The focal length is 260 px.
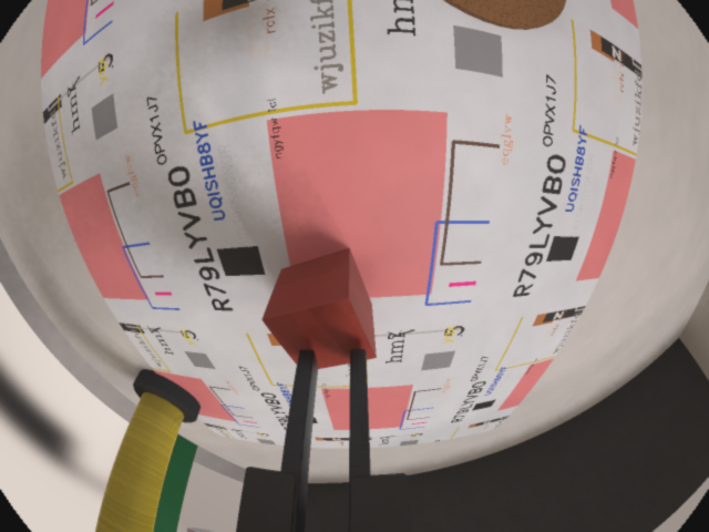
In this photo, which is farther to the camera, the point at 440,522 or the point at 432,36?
the point at 440,522

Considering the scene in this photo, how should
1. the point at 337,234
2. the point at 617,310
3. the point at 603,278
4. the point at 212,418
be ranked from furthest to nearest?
1. the point at 212,418
2. the point at 617,310
3. the point at 603,278
4. the point at 337,234

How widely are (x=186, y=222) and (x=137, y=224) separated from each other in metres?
0.041

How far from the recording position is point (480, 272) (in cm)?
14.1

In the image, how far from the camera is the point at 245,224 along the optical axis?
0.406 feet

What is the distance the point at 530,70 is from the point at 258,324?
0.214 meters

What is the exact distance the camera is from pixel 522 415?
11.09 inches

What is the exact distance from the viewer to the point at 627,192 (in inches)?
4.16

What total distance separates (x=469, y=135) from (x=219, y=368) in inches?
9.61

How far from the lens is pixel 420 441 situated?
0.292 meters

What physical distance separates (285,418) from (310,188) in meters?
0.245

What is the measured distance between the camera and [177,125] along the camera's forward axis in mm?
93

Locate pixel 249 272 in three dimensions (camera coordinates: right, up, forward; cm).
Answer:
(-5.9, -0.3, 13.9)

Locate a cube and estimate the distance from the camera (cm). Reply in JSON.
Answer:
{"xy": [322, 309], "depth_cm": 10.1}

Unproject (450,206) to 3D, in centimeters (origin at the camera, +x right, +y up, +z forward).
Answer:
(4.7, 2.9, 11.9)

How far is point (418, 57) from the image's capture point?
8.2 centimetres

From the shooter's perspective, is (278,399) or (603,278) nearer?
(603,278)

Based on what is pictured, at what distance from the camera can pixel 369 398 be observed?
214 millimetres
